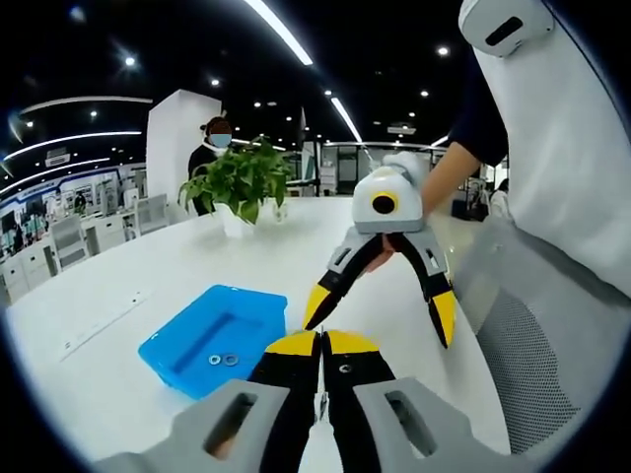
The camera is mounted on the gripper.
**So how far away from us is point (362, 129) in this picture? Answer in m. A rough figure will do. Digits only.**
5.1

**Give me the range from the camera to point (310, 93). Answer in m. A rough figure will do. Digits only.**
3.5

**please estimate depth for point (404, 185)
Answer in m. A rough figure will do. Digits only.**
0.2

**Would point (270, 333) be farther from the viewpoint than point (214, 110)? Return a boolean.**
false

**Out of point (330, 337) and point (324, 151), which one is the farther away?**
point (324, 151)

